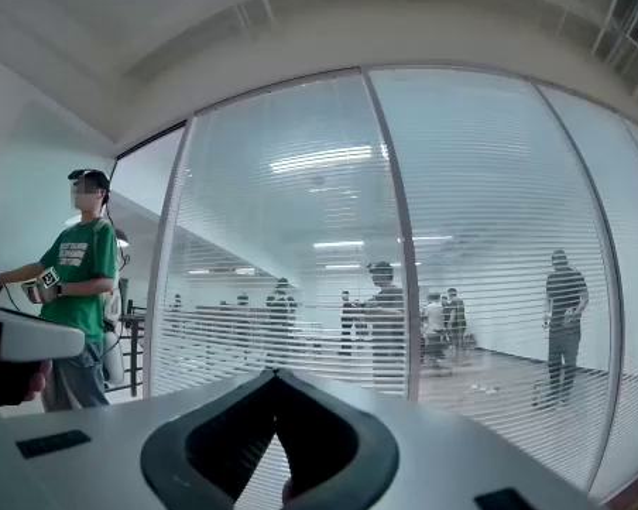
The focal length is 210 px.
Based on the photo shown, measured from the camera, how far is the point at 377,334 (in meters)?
0.623

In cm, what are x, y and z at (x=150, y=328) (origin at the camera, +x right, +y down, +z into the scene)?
(-71.7, 32.2, 70.8)

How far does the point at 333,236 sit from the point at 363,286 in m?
0.188

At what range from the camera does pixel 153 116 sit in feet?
3.240

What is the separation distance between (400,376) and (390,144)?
78.6 centimetres

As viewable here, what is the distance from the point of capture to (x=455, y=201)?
0.679 m

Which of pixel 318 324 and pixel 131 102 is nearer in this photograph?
pixel 318 324

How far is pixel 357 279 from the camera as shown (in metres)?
0.676

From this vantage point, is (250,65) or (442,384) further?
(250,65)

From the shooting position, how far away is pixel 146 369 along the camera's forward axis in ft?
2.180

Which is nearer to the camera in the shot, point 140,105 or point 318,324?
point 318,324

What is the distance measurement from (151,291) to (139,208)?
565 mm

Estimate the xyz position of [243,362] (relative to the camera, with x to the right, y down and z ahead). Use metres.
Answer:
(-0.247, 0.371, 0.646)

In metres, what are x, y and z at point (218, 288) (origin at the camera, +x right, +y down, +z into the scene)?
(-0.373, 0.127, 0.726)

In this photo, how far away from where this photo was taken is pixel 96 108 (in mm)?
870

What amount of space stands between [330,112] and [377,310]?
82.2cm

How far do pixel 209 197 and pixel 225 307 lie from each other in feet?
1.595

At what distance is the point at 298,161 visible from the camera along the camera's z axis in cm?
81.0

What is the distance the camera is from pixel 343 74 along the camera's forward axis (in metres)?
0.906

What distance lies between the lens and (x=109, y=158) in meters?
1.059

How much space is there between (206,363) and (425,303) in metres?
0.769
